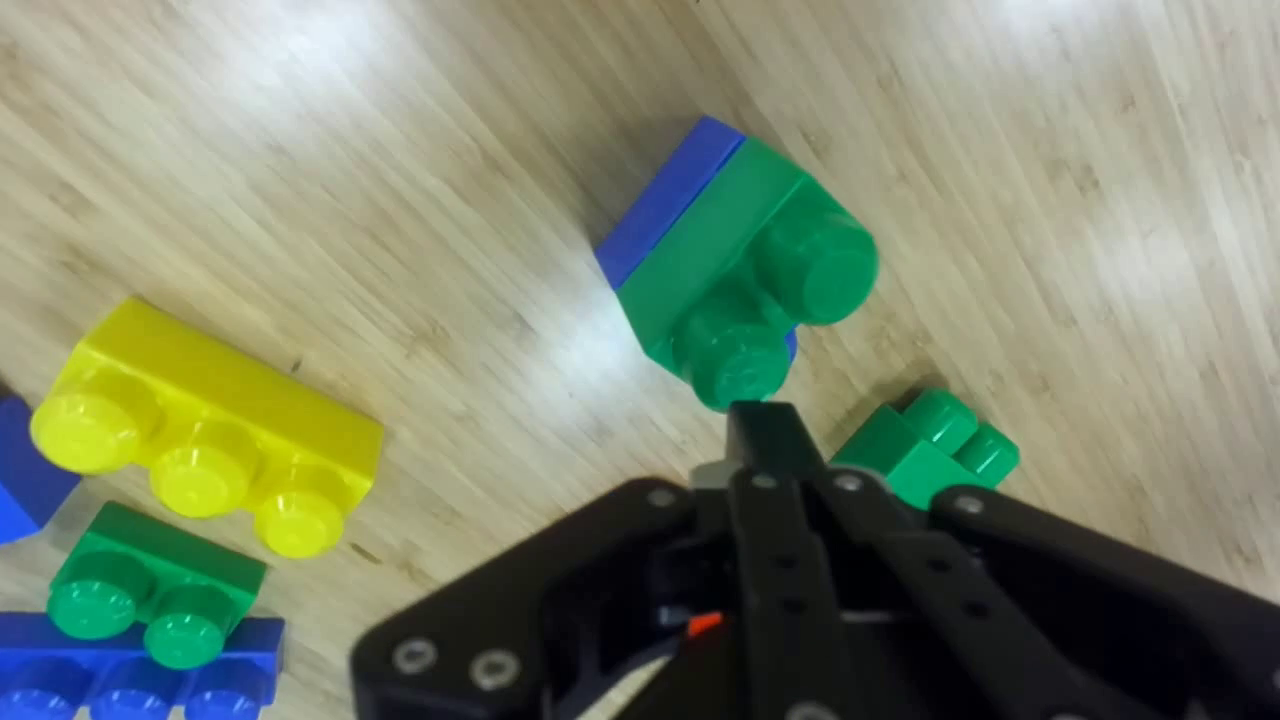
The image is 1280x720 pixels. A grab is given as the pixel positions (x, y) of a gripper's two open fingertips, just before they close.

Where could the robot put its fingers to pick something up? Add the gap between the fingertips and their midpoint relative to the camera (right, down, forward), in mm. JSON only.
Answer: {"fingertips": [[632, 381], [846, 153]], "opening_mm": 88, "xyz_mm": [27, -26, 211]}

